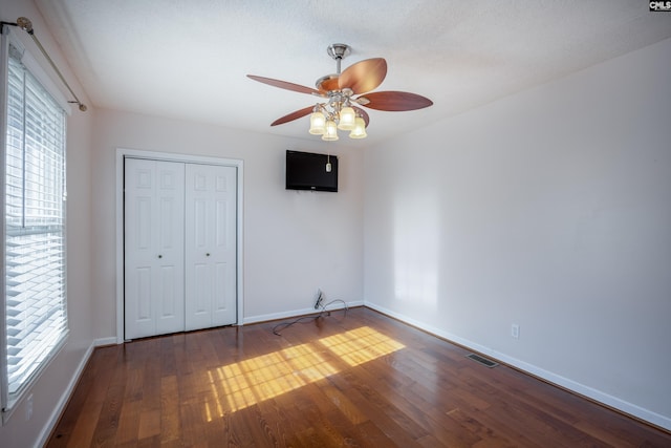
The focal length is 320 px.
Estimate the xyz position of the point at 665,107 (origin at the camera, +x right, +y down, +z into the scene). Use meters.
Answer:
(2.12, -0.75, 2.06)

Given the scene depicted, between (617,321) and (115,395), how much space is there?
3.71 m

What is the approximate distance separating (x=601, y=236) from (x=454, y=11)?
1.90 meters

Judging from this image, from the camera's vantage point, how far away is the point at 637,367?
2168 mm

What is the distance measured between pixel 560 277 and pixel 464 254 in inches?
36.0

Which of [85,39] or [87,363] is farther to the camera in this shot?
[87,363]

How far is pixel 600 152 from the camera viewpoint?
2365mm

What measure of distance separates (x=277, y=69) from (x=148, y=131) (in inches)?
77.4

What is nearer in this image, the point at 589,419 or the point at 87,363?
the point at 589,419

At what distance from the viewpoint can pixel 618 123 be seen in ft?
7.45

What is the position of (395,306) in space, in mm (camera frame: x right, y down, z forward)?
(820, 1127, 4367)

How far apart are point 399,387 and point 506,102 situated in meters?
2.67

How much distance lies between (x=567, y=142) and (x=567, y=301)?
4.13ft

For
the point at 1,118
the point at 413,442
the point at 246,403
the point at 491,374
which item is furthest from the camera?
the point at 491,374

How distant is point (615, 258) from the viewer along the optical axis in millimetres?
2281

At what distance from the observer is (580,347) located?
2.46 m

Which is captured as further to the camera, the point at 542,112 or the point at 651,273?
the point at 542,112

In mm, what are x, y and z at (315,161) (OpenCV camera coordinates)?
(-280, -862, 4398)

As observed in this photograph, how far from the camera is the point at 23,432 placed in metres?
1.62

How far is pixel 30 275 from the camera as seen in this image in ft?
5.76

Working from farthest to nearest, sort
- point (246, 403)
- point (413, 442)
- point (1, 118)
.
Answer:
point (246, 403) → point (413, 442) → point (1, 118)

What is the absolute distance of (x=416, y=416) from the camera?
2176mm

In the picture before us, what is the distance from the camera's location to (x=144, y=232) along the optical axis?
3576mm
